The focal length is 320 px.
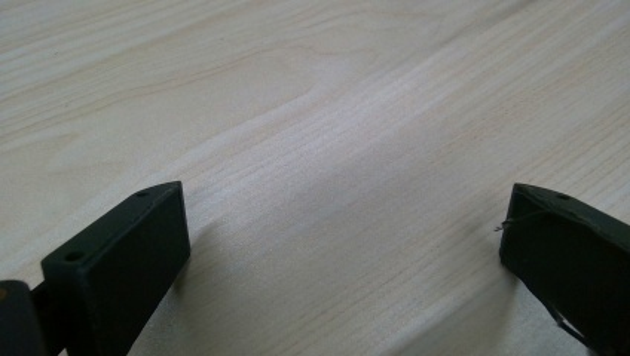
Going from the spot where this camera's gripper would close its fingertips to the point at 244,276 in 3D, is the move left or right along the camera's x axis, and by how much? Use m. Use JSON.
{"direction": "left", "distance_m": 0.031}

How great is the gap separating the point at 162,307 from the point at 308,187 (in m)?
0.055

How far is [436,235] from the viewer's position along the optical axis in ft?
0.326

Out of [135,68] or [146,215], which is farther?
[135,68]

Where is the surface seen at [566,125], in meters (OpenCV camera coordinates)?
(0.093, -0.019, 0.117)

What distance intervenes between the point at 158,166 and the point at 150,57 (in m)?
0.054

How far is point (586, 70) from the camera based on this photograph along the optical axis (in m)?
0.129

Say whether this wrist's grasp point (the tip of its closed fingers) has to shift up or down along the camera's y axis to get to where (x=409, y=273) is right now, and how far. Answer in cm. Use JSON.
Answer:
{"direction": "down", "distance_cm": 2.2}

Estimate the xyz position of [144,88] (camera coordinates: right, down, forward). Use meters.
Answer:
(-0.067, -0.035, 0.127)

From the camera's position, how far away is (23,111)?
12.2 centimetres

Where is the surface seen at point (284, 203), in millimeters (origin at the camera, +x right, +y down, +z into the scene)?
(-9, 9, 104)

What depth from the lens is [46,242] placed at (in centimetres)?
9.9

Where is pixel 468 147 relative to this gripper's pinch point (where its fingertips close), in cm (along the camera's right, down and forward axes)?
(4.4, -1.7, 0.1)

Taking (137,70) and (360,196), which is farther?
(137,70)

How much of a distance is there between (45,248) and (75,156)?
0.033 meters

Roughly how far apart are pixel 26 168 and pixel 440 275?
0.142 metres

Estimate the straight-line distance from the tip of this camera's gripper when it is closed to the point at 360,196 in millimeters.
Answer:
8

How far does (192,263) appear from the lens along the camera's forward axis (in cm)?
9.6

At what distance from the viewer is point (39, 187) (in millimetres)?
108

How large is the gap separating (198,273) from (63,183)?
2.32 inches

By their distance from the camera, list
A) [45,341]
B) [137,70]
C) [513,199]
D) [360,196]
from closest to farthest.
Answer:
1. [45,341]
2. [513,199]
3. [360,196]
4. [137,70]

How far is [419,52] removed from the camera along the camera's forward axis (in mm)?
134

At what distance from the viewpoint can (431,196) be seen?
0.345 ft

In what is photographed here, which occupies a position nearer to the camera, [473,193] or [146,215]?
[146,215]

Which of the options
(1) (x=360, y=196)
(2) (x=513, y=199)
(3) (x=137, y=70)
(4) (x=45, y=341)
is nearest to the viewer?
(4) (x=45, y=341)

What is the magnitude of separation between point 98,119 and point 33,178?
29mm

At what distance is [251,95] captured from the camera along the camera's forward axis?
0.125 meters
